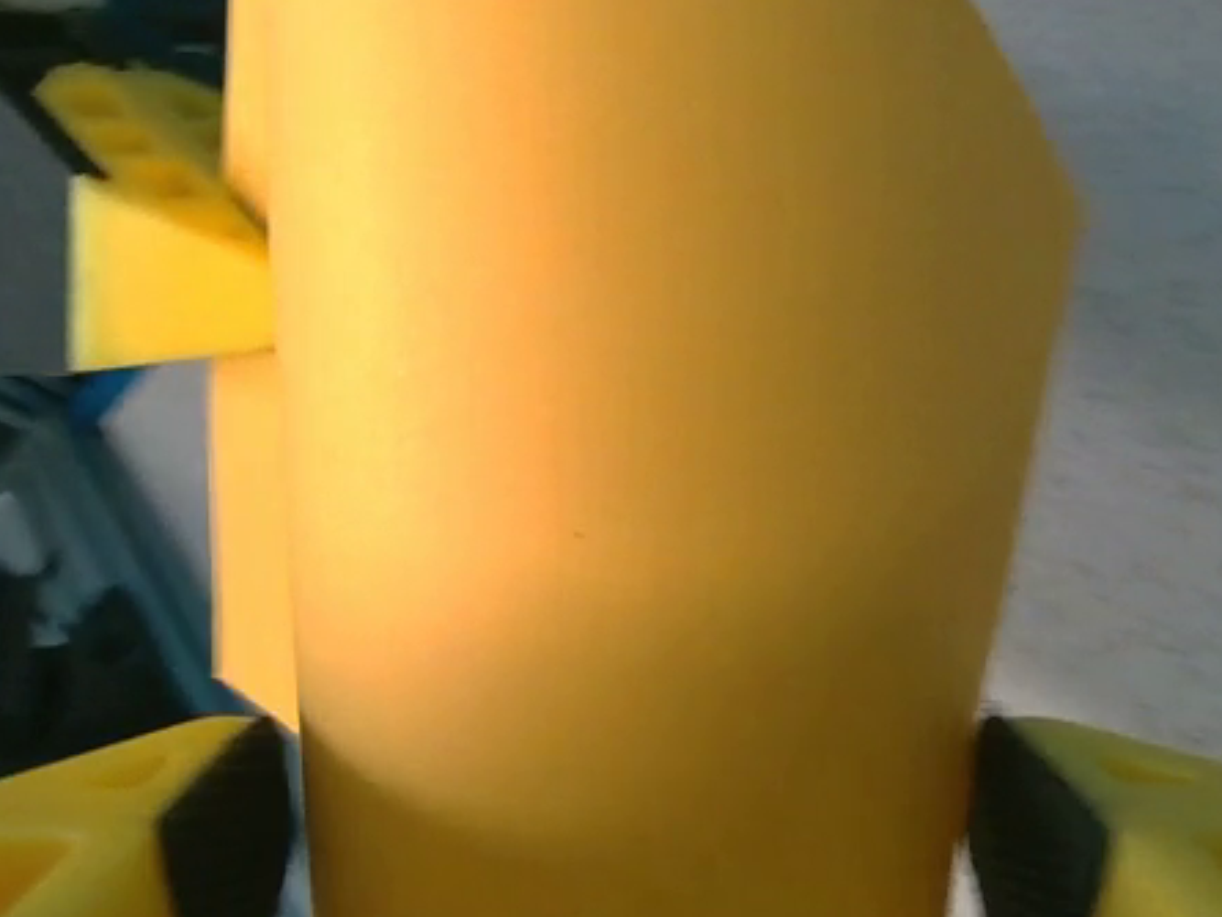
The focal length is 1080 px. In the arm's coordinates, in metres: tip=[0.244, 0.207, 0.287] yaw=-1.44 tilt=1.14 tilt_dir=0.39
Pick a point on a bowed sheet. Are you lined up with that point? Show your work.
Bowed sheet: at (608, 388)
Going straight down, the gripper lands at: (626, 769)
Offset right in the image ≈ 0.017 m
Offset up in the image ≈ 0.016 m
Image right, in the arm's axes = (cos(yaw), sin(yaw)) = (cos(-1.44), sin(-1.44)) = (0.130, -0.991)
Image up, in the arm's axes = (-sin(yaw), cos(yaw)) = (0.991, 0.130)
Move = offset right × image right + offset up × image up = 0.017 × (0.130, -0.991) + 0.016 × (0.991, 0.130) = (0.018, -0.015) m
Goal = tip + move = (0.244, 0.207) + (0.018, -0.015) = (0.262, 0.192) m
Length of the move = √(0.018² + (-0.015)²) = 0.023 m
Lined up (within 0.02 m)? 0.023 ≥ 0.02, so no
